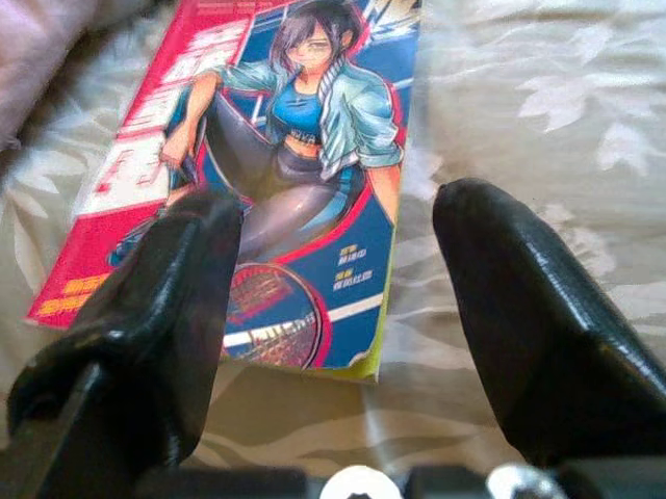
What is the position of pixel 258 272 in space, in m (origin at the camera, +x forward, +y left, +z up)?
(0.162, 0.028, -0.010)

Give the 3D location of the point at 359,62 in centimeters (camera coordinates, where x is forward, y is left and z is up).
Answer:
(21.0, -1.4, 9.3)

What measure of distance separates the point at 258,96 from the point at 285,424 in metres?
0.151

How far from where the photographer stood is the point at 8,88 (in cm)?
20.0

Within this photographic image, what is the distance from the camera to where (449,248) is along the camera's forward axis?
0.098 m

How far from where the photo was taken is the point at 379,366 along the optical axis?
0.157m

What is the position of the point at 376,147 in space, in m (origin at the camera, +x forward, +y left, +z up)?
(0.184, -0.019, 0.044)

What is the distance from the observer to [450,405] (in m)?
0.154

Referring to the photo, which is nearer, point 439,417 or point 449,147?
point 439,417

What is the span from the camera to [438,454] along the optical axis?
0.154 meters

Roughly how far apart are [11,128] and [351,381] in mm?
202

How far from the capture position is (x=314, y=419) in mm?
159

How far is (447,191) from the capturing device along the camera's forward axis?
0.097 metres

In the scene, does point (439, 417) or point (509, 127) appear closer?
point (439, 417)

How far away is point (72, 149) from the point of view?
0.209 metres

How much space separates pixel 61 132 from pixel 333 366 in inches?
7.31

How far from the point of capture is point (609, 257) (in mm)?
166

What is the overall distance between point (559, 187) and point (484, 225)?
131 millimetres

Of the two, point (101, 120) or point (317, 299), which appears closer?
point (317, 299)

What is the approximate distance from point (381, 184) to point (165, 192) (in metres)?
0.095

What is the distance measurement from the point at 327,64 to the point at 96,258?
0.142m
